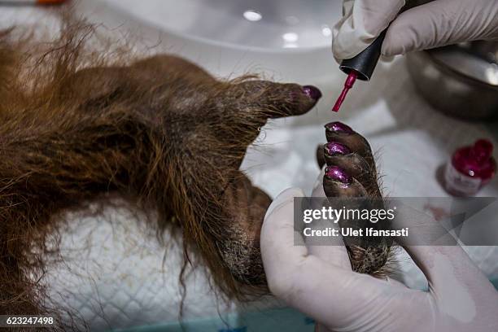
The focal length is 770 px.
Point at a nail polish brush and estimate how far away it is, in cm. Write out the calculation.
Pixel: (360, 67)
Edge pixels: (332, 110), (385, 30)
Size in pixels = √((385 - 332)² + (110 - 30)²) = 96 px
Actual size ≈ 5.3 cm
Distance from the camera = focal length × actual size / size in pixels = 770 × 5.3 / 96 = 42.5 cm
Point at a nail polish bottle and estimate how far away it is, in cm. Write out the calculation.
Pixel: (470, 168)
Edge pixels: (449, 193), (491, 143)
Size in pixels = √((491 - 449)² + (193 - 143)²) = 65 px
Actual size ≈ 4.3 cm
Distance from the camera = focal length × actual size / size in pixels = 770 × 4.3 / 65 = 50.9 cm
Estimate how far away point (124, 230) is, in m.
0.479
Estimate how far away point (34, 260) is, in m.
0.452
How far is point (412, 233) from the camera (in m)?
0.405
